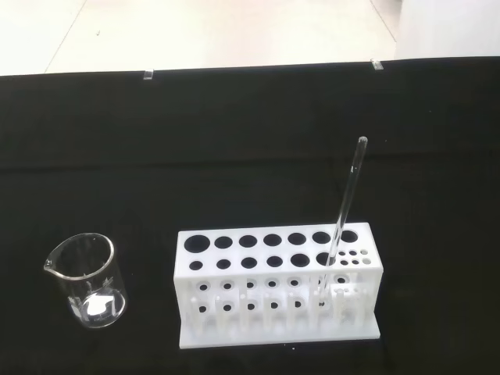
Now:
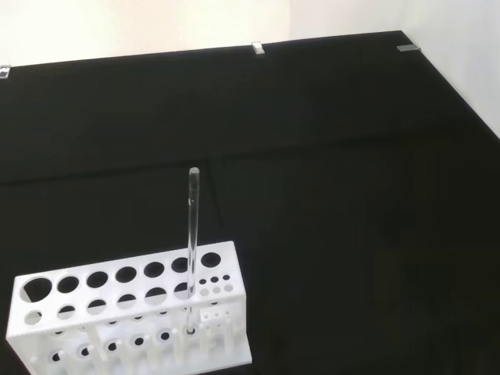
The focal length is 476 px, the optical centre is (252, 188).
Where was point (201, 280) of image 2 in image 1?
[341, 252]
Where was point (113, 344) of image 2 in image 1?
[250, 306]
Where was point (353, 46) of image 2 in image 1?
[473, 67]
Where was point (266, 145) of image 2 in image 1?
[387, 150]
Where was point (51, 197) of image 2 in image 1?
[193, 179]
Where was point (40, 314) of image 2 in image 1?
[201, 263]
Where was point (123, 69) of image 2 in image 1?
[251, 77]
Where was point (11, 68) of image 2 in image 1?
[154, 71]
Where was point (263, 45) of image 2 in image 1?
[382, 62]
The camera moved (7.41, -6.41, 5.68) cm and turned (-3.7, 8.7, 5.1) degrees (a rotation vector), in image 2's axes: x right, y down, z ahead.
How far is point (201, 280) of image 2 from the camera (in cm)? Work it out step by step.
In image 1: (341, 252)
Lens distortion: small
With the camera's turn undone = (341, 252) rotated by (3.7, -8.7, -5.1) degrees = (271, 215)
Parallax in x = 271 - 201 = 70 px
Pixels from centre = 271 - 252 = 19 px
Depth = (focal length × move right - pixels from centre × move ahead) / parallax = (476 × 7.41 - 19 × 5.68) / 70 = (3527.16 - 107.92) / 70 = 3419.24 / 70 = 48.8 cm
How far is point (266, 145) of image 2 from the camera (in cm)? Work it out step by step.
In image 1: (387, 150)
Lens distortion: small
With the camera's turn undone = (387, 150) rotated by (3.7, -8.7, -5.1) degrees = (307, 112)
Parallax in x = 307 - 266 = 41 px
Pixels from centre = 307 - 252 = 55 px
Depth = (focal length × move right - pixels from centre × move ahead) / parallax = (476 × 7.41 - 55 × 5.68) / 41 = (3527.16 - 312.4) / 41 = 3214.76 / 41 = 78.4 cm
